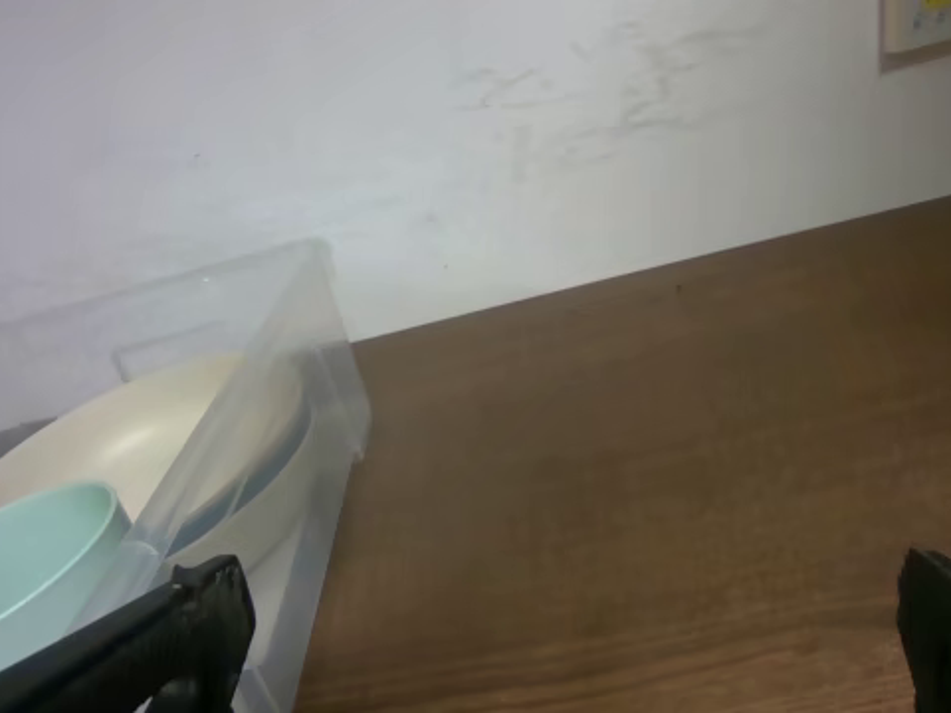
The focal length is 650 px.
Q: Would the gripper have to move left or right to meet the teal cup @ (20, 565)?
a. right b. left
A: b.
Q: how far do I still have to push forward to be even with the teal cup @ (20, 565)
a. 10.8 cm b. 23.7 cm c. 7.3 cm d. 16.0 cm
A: a.
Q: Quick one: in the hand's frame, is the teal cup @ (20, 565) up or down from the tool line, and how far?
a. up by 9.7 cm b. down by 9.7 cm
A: b.
